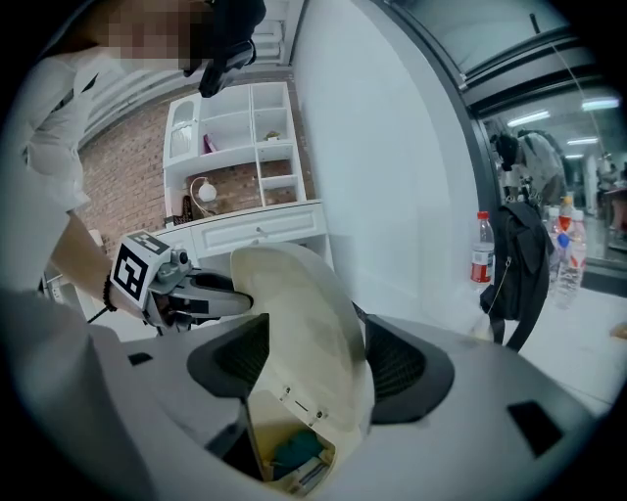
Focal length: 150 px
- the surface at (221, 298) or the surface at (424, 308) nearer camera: The surface at (221, 298).
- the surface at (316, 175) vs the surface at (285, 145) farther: The surface at (316, 175).
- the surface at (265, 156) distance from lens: 109.1cm.
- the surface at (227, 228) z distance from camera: 60.7cm.
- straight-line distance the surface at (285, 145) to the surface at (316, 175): 36.6cm.
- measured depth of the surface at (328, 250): 75.2cm.
